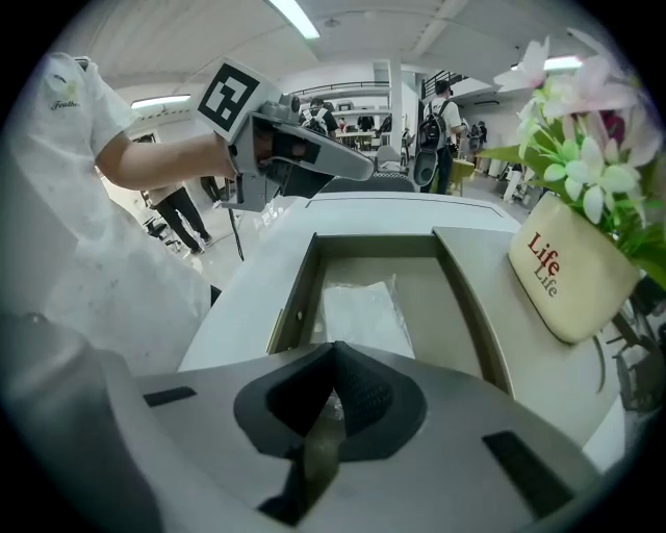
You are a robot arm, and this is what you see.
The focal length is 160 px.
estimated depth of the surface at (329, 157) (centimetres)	14
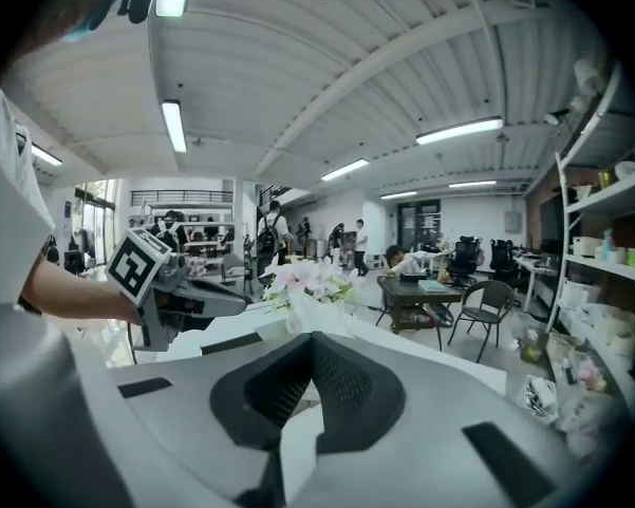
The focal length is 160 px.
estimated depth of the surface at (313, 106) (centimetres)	152
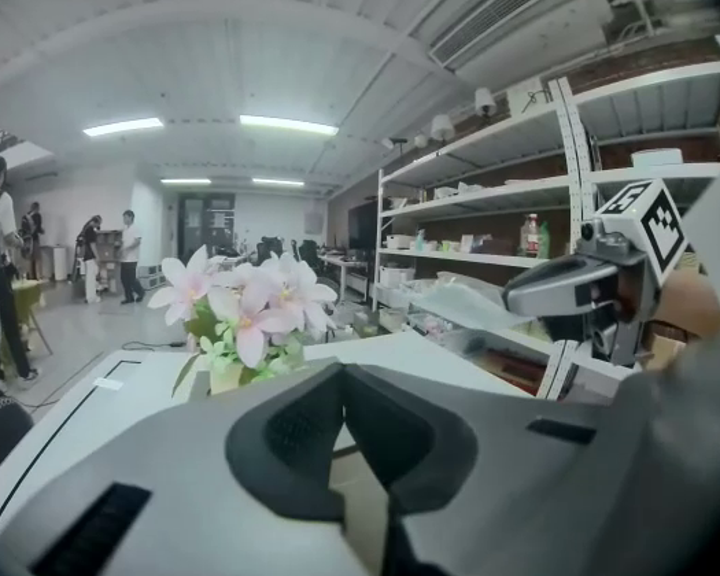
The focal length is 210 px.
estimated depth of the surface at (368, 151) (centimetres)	329
